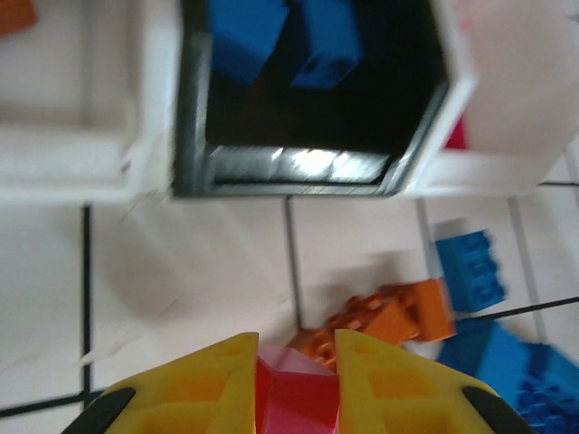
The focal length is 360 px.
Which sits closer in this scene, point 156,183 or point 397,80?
point 156,183

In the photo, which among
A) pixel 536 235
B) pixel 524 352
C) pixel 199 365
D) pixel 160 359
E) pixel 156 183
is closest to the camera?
pixel 199 365

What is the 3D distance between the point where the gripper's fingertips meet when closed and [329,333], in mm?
92

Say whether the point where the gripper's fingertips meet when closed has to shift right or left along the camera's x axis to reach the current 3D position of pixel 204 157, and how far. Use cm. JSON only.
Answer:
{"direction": "left", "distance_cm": 3.4}

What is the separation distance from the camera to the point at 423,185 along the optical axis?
198 mm

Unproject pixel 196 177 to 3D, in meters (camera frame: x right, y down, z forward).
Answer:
(-0.037, -0.017, 0.145)

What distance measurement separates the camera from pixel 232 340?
85 mm

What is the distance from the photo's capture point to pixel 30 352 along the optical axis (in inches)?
5.57

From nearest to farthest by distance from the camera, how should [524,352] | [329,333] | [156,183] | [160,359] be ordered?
[156,183] → [160,359] → [329,333] → [524,352]

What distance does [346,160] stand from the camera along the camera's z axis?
173 mm

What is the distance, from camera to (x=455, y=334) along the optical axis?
0.732ft

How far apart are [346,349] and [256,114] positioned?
155 millimetres

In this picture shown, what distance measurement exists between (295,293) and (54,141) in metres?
0.129

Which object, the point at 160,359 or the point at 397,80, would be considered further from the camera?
the point at 397,80

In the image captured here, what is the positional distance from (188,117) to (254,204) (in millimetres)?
75

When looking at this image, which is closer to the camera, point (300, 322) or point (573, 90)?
point (300, 322)

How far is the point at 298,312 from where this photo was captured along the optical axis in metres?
0.192

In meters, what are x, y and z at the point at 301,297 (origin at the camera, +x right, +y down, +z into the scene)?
(0.008, 0.043, 0.194)

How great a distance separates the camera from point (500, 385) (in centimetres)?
19.7

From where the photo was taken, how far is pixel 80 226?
0.158 meters

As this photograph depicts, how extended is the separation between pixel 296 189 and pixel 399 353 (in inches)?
4.09

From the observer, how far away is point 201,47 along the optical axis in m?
0.115

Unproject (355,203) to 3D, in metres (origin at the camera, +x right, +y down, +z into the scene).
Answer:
(0.042, -0.009, 0.222)

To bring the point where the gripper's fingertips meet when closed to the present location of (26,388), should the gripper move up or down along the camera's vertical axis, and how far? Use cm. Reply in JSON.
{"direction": "down", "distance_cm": 3.2}

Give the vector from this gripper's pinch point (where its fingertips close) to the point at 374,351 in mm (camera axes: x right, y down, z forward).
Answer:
(18, -5, -16)

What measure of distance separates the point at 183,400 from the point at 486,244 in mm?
225

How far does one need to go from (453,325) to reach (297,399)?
18.4 centimetres
